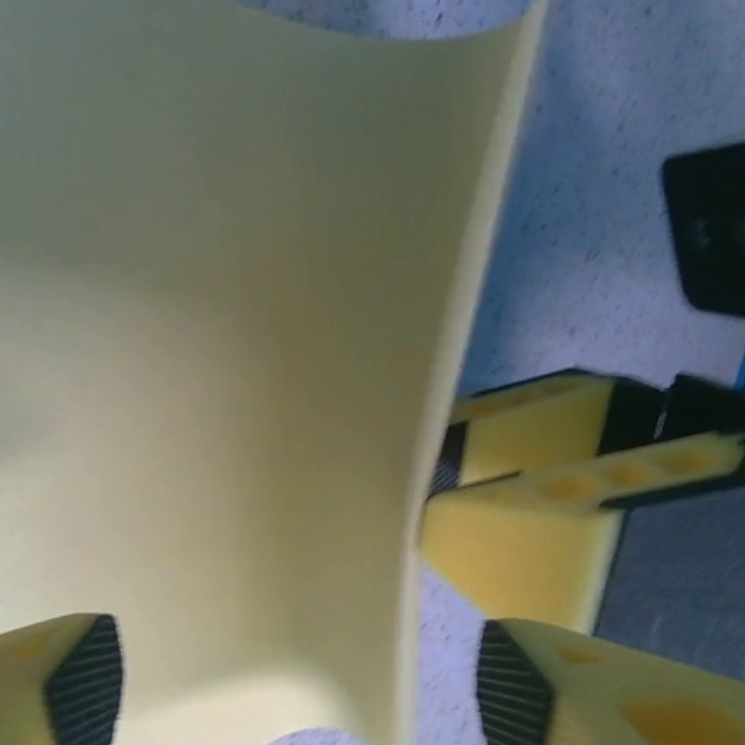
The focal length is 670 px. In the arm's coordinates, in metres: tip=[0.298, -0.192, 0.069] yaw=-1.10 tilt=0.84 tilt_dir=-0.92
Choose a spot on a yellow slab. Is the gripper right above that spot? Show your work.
Yellow slab: pixel (230, 207)
Going straight down, the gripper lands at: (77, 508)
Error right in the picture ~ 0.042 m
Error up in the picture ~ 0.055 m
Picture right, in the arm's axes = (cos(yaw), sin(yaw)) = (cos(-1.10), sin(-1.10)) = (0.454, -0.891)
Picture up, in the arm's axes = (-sin(yaw), cos(yaw)) = (0.891, 0.454)
Move = error right * picture right + error up * picture up = 0.042 * (0.454, -0.891) + 0.055 * (0.891, 0.454) = (0.068, -0.012) m
Target = tip + move = (0.298, -0.192) + (0.068, -0.012) = (0.366, -0.204) m
Distance to move = sqrt(0.068**2 + (-0.012)**2) = 0.069 m
Lined up (within 0.02 m)? 0.069 >= 0.02, so no
